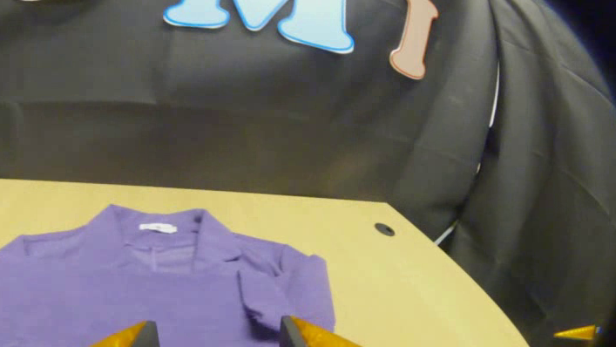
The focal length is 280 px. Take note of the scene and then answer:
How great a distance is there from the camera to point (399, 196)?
853 millimetres

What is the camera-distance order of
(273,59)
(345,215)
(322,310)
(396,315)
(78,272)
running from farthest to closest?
(345,215) > (273,59) > (396,315) > (322,310) > (78,272)

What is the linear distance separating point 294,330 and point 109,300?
212 millimetres

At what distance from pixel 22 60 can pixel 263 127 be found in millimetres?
573

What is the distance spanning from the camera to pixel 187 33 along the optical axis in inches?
17.29

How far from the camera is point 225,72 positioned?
496 millimetres

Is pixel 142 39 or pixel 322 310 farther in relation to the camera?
pixel 142 39

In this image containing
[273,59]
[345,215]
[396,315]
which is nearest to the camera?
[396,315]

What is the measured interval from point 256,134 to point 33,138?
49.6 cm

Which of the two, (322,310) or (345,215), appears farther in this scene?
(345,215)

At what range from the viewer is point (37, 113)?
357mm

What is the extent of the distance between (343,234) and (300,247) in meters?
0.131

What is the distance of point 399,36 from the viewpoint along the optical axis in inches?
24.18

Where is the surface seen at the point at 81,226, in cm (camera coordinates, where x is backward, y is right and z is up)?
(-32.1, -34.9, -8.9)

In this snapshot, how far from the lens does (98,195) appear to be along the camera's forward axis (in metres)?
0.418

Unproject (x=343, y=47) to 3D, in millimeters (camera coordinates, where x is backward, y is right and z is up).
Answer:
(-563, 100, 313)

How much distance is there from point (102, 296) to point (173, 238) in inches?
6.94

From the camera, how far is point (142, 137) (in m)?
0.479

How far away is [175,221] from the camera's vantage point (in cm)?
40.7

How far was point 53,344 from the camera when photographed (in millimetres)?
113

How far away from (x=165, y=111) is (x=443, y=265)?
709 millimetres

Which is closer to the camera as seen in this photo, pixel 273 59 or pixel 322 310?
pixel 322 310

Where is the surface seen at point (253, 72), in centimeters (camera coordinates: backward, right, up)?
(-51.8, -9.3, 22.9)
